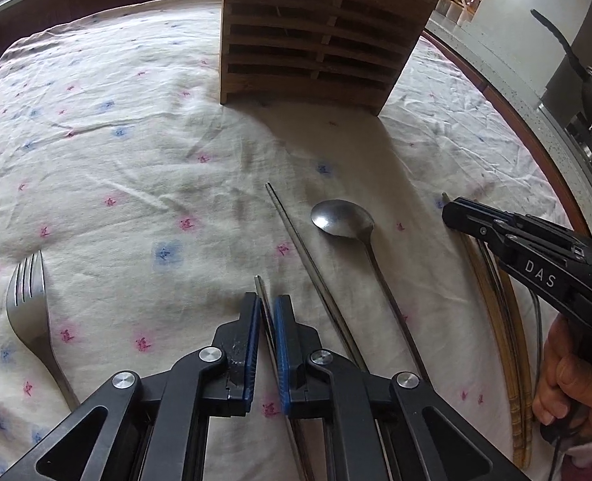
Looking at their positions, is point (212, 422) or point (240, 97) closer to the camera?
point (212, 422)

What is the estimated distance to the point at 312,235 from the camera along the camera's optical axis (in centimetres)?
15.1

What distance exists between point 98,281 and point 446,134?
1.043 feet

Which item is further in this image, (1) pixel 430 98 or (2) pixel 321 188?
(1) pixel 430 98

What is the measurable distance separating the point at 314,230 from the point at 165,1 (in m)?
0.43

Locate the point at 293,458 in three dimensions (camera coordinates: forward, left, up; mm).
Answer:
(97, -2, -96)

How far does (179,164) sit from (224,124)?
46mm

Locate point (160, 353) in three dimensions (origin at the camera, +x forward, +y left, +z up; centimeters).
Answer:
(10.4, 5.7, -5.0)

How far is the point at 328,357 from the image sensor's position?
0.08 meters

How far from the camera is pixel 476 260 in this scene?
17.8cm

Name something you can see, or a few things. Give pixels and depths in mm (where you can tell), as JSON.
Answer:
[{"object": "spoon", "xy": [344, 217], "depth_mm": 159}, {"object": "metal chopstick", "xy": [260, 286], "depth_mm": 131}, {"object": "wooden utensil holder", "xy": [318, 42], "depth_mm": 159}, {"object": "pan", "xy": [586, 79]}, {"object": "fork", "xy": [29, 297], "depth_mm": 85}]

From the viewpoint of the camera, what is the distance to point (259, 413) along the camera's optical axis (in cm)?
10.4

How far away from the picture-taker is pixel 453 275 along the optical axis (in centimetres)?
16.5

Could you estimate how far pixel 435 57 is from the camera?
15.40 inches

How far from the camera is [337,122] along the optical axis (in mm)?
205

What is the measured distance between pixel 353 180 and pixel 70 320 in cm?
18.2

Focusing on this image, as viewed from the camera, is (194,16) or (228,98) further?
(194,16)

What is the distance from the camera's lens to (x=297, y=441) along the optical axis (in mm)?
101
